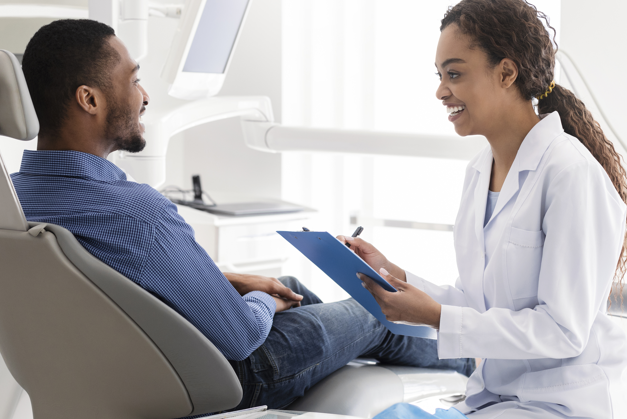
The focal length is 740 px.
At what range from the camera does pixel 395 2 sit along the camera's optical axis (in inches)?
132

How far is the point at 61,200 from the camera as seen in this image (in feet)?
3.83

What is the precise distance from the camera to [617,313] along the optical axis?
53.5 inches

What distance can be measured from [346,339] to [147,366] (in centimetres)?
50

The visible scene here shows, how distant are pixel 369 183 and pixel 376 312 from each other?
231 cm

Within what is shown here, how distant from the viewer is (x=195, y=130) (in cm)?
374

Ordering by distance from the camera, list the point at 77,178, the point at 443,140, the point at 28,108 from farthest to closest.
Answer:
the point at 443,140, the point at 77,178, the point at 28,108

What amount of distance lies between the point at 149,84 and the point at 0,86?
107 inches

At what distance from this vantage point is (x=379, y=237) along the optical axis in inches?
139

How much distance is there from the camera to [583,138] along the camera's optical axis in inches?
49.4

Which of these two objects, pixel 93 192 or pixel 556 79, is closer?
pixel 93 192

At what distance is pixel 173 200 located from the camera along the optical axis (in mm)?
2825

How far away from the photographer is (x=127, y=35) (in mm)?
1945

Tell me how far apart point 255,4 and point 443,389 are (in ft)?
7.91

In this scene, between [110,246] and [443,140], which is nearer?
[110,246]

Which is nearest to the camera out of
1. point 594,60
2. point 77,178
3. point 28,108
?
point 28,108

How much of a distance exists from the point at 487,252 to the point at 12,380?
963mm

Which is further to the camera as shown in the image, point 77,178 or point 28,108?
point 77,178

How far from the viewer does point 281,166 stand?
11.2ft

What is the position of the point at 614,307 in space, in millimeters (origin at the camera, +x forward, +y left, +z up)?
(1363, -545, -177)

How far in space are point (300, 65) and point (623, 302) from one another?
7.72ft

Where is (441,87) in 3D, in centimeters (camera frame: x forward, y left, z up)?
(129, -22, 21)

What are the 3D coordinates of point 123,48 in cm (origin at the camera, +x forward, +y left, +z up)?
(130, 34, 28)
